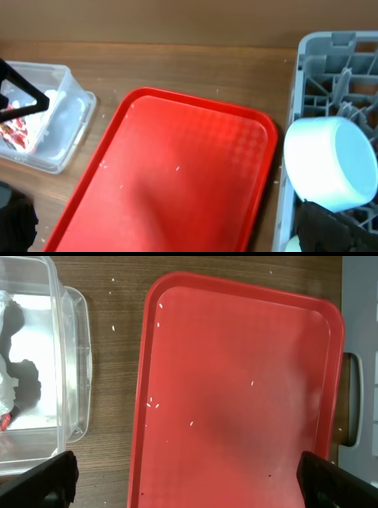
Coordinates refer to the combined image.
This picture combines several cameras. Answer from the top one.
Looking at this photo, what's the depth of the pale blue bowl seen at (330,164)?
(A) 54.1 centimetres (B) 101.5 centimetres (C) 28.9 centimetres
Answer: C
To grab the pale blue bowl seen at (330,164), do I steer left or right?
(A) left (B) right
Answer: B
